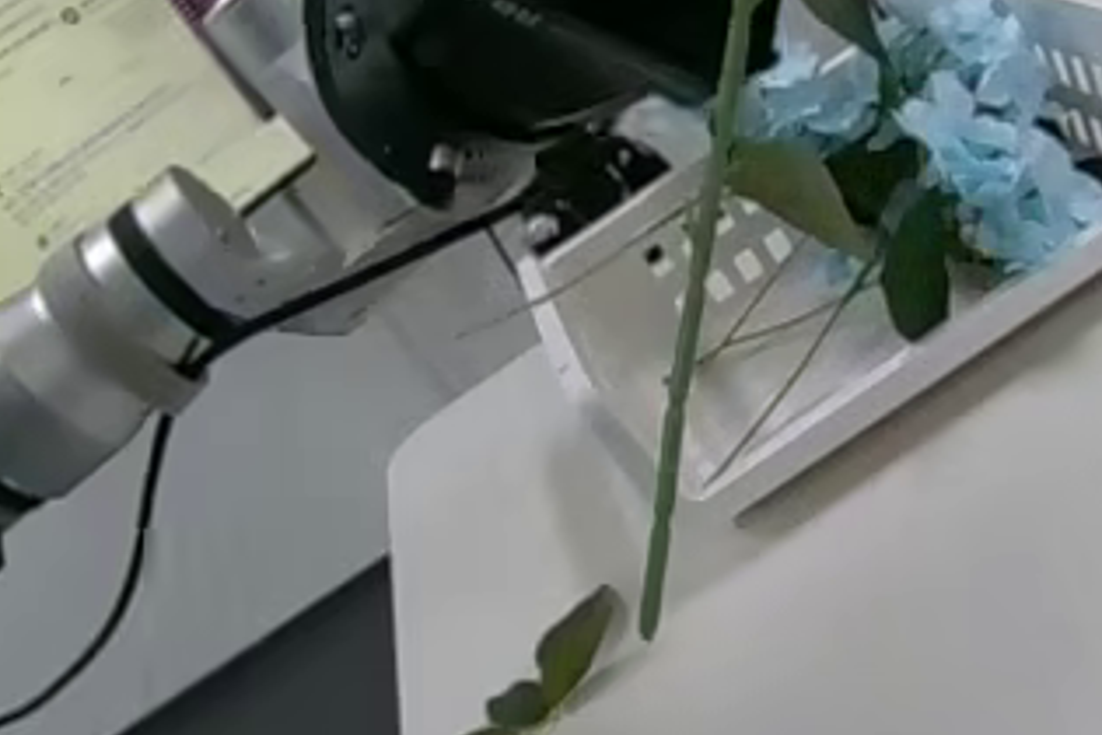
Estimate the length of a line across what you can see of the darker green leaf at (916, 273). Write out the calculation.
Physical span ≈ 7.9 cm
Endpoints: (916, 197), (916, 341)
Span in pixels = 341 - 197 = 144 px
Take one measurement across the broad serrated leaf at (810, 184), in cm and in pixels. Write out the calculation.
Physical span ≈ 4.3 cm
Endpoints: (789, 222), (825, 158)
Span in pixels = √((825 - 789)² + (222 - 158)²) = 73 px
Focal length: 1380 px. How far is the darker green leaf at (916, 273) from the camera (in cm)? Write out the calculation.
Distance = focal length × physical span / span in pixels = 1380 × 7.9 / 144 = 75.7 cm
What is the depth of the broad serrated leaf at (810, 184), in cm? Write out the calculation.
Distance = focal length × physical span / span in pixels = 1380 × 4.3 / 73 = 81.3 cm
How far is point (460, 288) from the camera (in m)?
2.561
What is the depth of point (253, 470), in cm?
264.6
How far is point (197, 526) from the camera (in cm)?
267.2
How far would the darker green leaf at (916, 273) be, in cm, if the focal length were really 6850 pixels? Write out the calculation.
Distance = focal length × physical span / span in pixels = 6850 × 7.9 / 144 = 375.8 cm
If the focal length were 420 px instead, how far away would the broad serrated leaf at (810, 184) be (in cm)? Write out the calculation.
Distance = focal length × physical span / span in pixels = 420 × 4.3 / 73 = 24.7 cm
